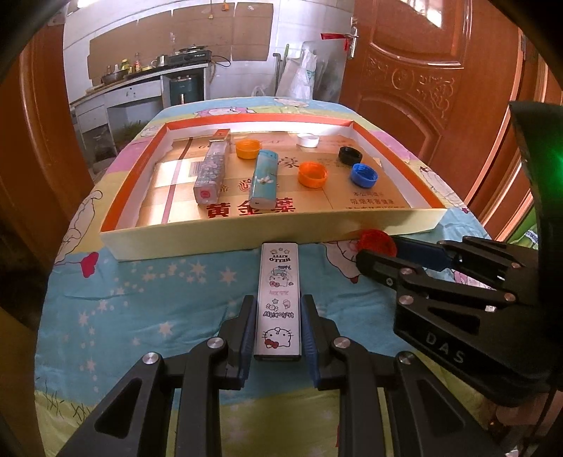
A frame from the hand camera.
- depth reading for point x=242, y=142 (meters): 0.226
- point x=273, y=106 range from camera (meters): 0.429
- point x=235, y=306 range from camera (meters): 0.127
